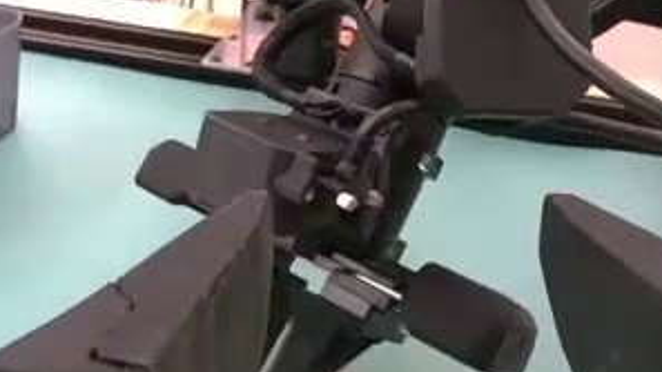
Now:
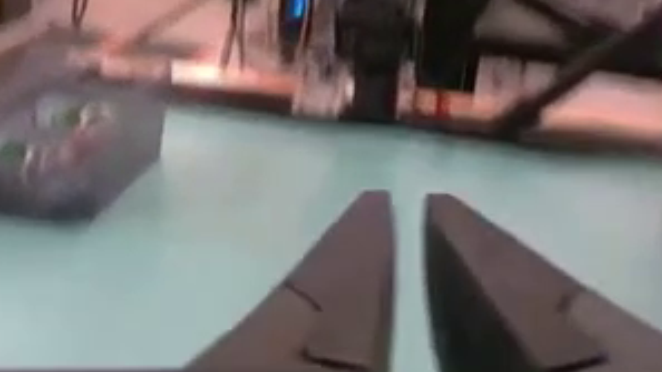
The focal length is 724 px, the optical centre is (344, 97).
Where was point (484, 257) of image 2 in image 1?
on the gripper
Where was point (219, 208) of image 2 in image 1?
[58, 215]
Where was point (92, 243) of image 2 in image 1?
out of view
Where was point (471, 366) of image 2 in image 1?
on the gripper
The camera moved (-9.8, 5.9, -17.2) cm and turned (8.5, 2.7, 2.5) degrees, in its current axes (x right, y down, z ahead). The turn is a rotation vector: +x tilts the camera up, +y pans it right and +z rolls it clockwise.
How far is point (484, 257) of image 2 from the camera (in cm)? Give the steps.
Match in image 1: it moves with the camera, so can't triangulate
Depth by eye ≈ 8.2 cm
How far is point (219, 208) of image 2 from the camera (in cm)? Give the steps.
Match in image 1: (58, 215)
Lens distortion: small
Corrected for the turn = (58, 215) rotated by (-8.5, -2.7, -2.5) degrees = (14, 347)
Disparity in x = 14 − 219 = -205 px
Pixels from centre = 14 − 344 = -330 px
Depth = (focal length × move right − pixels from centre × move ahead) ÷ disparity = (724 × (-9.8) − (-330) × (-17.2)) ÷ (-205) = (-7095.2 − 5676) ÷ (-205) = -12771.2 ÷ (-205) = 62.3 cm
